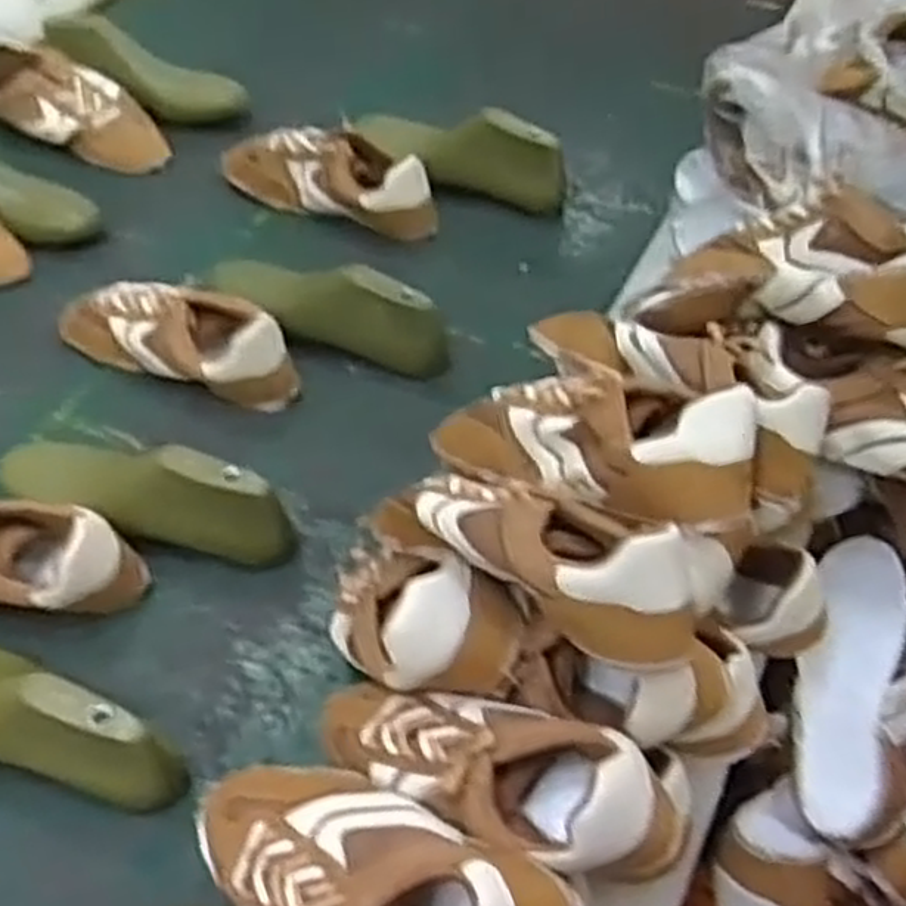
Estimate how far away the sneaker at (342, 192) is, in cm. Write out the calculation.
Edge pixels: (222, 158), (437, 213)
Actual size across the view: about 24.0 cm
Size in pixels = sqrt((437 - 222)^2 + (213 - 158)^2) = 222 px
Focal length: about 1080 px
Distance from the camera = focal length * actual size / size in pixels = 1080 * 24.0 / 222 = 116.8 cm
